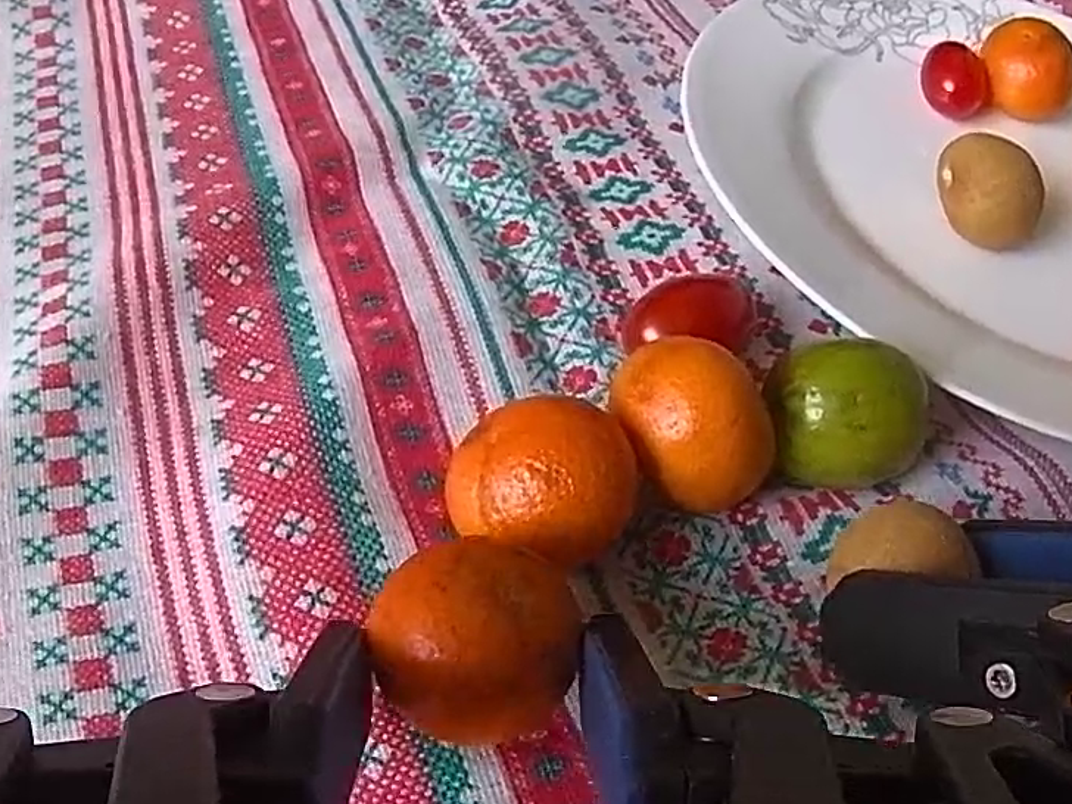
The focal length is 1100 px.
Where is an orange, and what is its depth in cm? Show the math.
Pixel: (469, 629)
Endpoints: (461, 743), (481, 541)
Size in pixels = sqrt((481 - 461)^2 + (743 - 541)^2) = 203 px
True size: about 2.8 cm
Distance from the camera = focal length * true size / size in pixels = 1100 * 2.8 / 203 = 15.2 cm
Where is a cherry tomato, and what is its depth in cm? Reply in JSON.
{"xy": [698, 304], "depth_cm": 21.8}
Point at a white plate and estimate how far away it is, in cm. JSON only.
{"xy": [813, 131], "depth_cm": 27.9}
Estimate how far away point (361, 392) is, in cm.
21.5
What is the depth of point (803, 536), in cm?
20.0
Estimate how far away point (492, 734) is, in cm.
14.5
